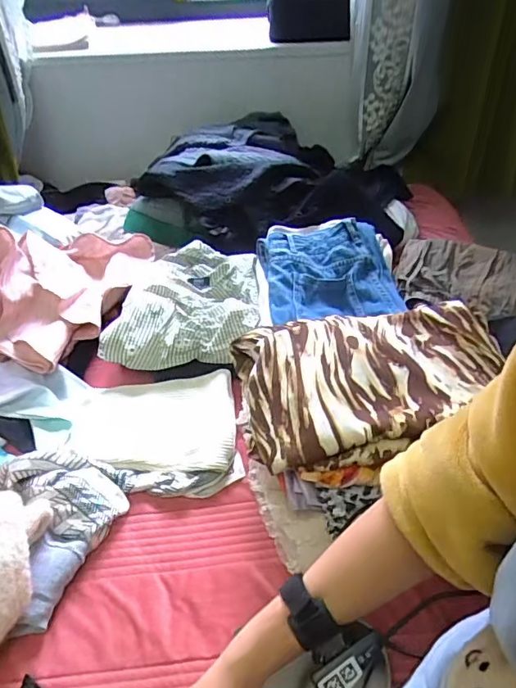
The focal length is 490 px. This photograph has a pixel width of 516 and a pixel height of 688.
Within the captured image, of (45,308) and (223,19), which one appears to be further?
(223,19)

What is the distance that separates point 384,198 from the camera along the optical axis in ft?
3.781

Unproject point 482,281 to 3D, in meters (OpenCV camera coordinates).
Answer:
(0.416, -0.116, 0.909)

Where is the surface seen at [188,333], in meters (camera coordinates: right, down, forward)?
(-0.115, -0.017, 0.813)

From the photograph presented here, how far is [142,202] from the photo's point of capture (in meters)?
1.119

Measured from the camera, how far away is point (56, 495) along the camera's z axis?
25.60 inches

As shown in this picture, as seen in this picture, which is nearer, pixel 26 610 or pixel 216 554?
pixel 26 610

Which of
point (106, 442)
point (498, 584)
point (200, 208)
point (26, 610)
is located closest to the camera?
point (498, 584)

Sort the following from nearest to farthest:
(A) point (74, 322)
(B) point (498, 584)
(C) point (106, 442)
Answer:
(B) point (498, 584) → (C) point (106, 442) → (A) point (74, 322)

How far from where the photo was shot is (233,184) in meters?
1.025

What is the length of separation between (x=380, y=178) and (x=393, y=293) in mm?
479

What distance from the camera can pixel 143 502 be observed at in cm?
68.5

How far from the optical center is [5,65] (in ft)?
3.599

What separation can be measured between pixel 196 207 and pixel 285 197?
0.641 feet

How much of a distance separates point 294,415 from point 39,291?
560 millimetres

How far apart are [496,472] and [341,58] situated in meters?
1.114

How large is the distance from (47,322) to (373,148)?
891 mm

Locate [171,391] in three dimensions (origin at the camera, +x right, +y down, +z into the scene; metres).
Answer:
(-0.143, 0.078, 0.811)

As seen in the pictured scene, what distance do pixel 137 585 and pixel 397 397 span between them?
40.0 cm

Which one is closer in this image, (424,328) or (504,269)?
(424,328)

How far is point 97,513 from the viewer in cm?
64.6

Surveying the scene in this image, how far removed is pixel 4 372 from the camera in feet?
2.652

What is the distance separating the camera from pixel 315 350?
64.9 centimetres
